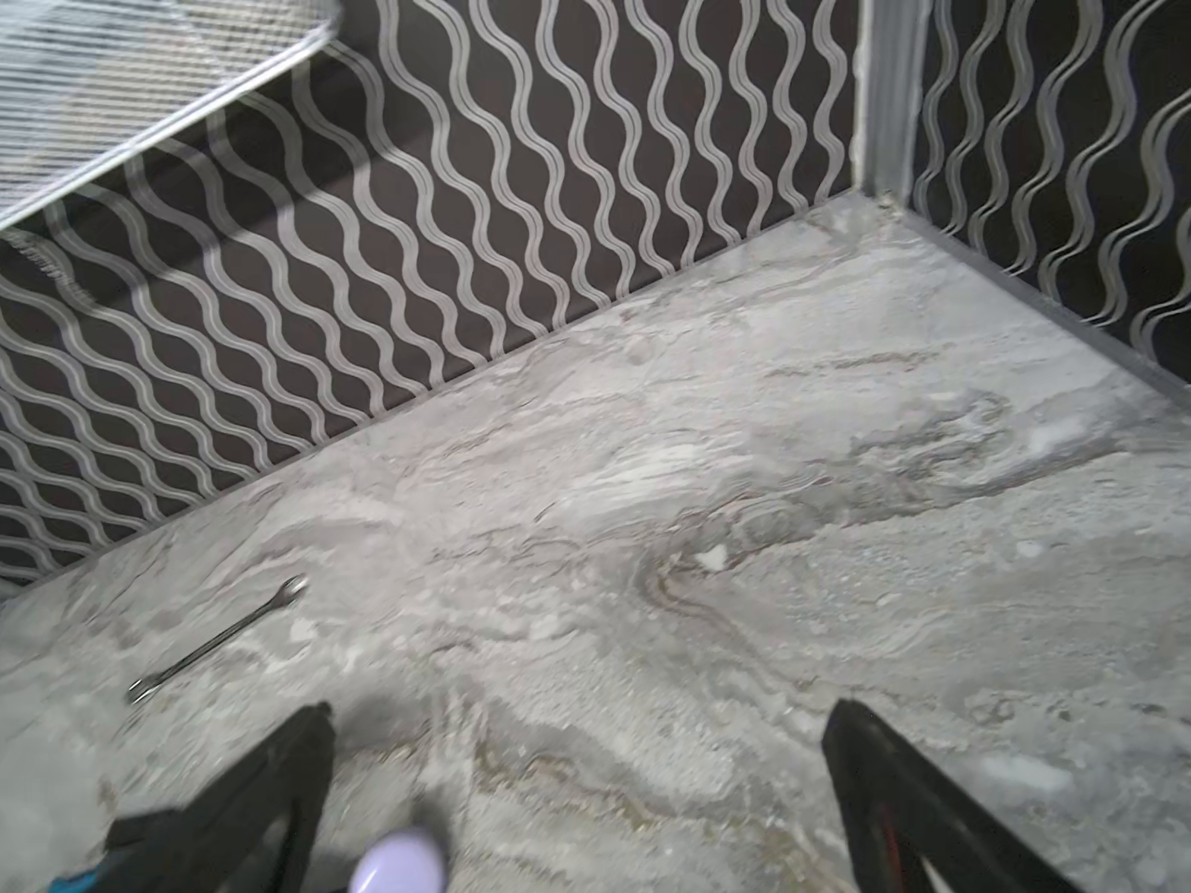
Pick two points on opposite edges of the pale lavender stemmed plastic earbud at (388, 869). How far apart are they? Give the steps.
True span ≈ 4.8 cm
Opposite edges: (355, 869), (445, 869)
Span in pixels = 445 − 355 = 90 px
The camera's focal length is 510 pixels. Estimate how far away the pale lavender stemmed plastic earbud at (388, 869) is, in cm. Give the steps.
Depth = focal length × true span ÷ span in pixels = 510 × 4.8 ÷ 90 = 27.2 cm
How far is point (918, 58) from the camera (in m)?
0.472
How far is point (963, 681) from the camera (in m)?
0.267
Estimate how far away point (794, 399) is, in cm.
41.1
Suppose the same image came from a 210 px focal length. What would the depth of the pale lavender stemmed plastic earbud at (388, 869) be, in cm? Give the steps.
Depth = focal length × true span ÷ span in pixels = 210 × 4.8 ÷ 90 = 11.2 cm
